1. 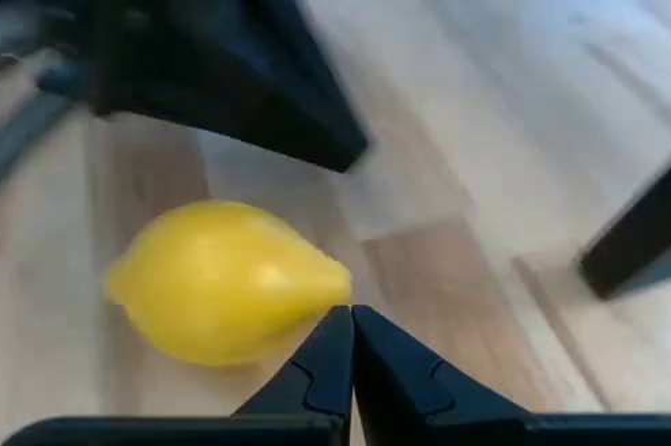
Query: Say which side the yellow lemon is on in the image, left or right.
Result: Left
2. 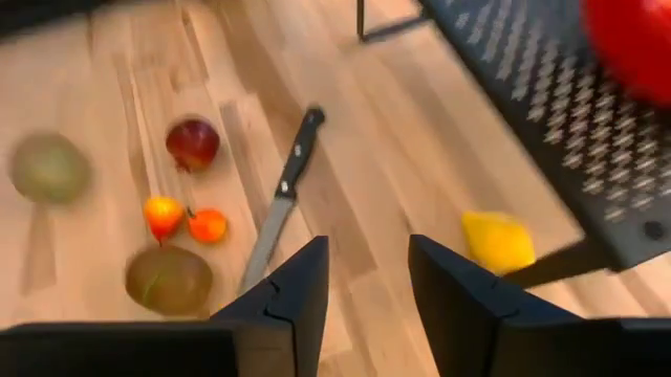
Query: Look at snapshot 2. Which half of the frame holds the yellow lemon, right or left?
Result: Right
